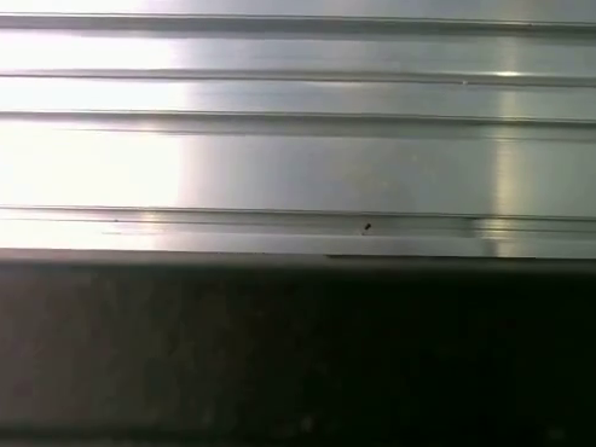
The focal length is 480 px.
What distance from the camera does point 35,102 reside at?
205mm

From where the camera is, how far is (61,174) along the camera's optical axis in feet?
0.672

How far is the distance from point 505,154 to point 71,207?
7.18 inches

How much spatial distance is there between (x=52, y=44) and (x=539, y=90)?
203 millimetres

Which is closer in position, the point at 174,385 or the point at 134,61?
the point at 174,385

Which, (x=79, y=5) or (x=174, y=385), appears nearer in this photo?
(x=174, y=385)

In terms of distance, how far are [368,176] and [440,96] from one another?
45 mm

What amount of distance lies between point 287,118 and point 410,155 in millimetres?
53

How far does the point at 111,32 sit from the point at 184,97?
0.134 feet

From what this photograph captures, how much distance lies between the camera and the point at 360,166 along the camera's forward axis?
199 millimetres

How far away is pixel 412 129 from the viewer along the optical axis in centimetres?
19.9

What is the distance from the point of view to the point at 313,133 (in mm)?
202

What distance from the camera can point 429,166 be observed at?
0.197 m

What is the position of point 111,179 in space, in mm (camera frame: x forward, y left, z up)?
(204, 77, 18)

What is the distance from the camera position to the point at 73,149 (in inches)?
8.09

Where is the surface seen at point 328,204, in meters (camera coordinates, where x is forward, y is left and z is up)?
(0.198, -0.013, 0.008)

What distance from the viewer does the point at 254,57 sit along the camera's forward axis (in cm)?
20.3

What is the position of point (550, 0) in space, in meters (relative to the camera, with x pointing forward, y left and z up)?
(0.197, -0.105, 0.093)

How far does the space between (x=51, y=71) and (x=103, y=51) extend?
0.023 metres

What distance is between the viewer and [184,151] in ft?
0.669
